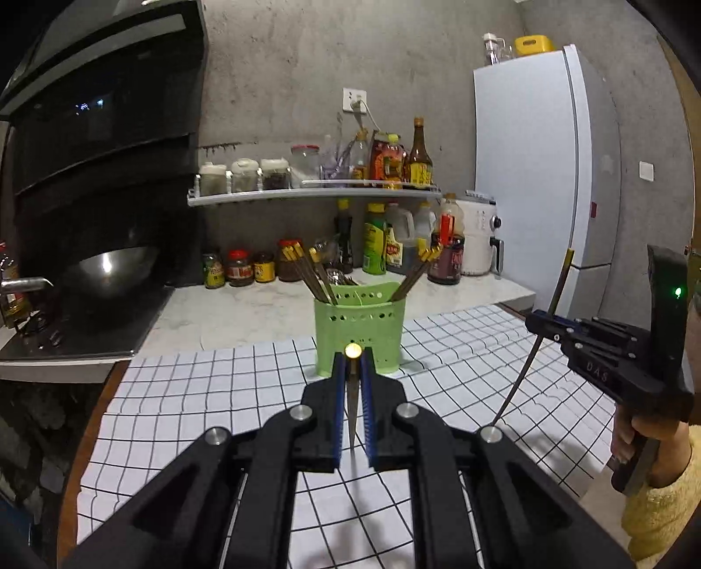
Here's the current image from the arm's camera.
(1) Tell me whether the spot at pixel column 482, row 451 is closer to the camera than the green perforated utensil holder at column 358, row 333. Write 1 for yes and 0 for no.
Solution: 1
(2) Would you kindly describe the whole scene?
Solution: This is a kitchen with grey walls, a tall pale refrigerator on the right and a wok on a black stove on the left. Jars and bottles line a wall shelf and the counter below it. In the foreground, a black gripper holds a slender stick above a table, and a person's hand grips a similar device on the right.
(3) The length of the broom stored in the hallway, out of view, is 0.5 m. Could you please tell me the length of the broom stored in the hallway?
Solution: The broom stored in the hallway is 0.5 m long.
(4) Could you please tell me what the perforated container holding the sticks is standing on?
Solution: It is standing on a white cloth with a black grid pattern.
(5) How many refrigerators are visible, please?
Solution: One refrigerator.
